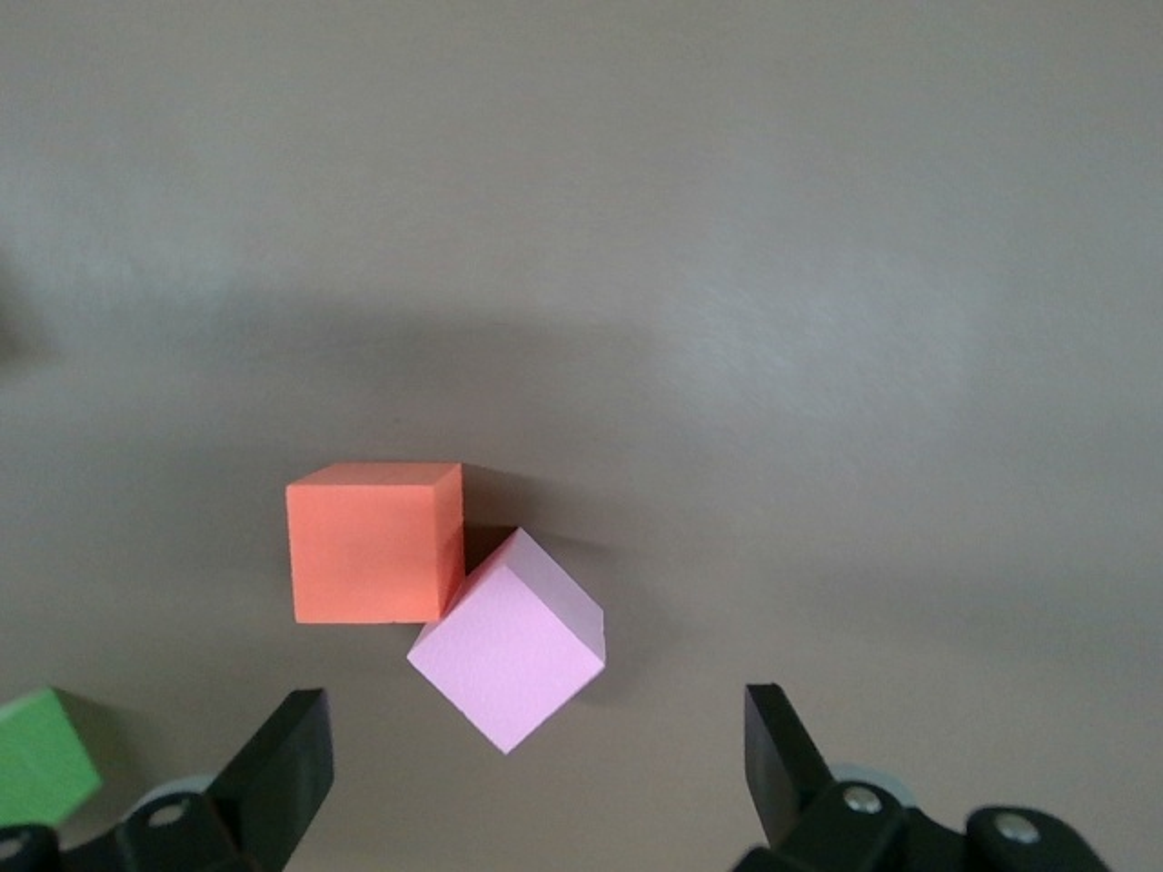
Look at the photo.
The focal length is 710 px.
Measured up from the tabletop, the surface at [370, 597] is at six centimetres.
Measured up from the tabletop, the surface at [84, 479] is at zero centimetres.
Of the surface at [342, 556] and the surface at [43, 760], the surface at [43, 760] is lower.
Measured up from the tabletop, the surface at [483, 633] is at six centimetres.
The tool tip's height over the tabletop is eighteen centimetres.
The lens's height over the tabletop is thirty-four centimetres.
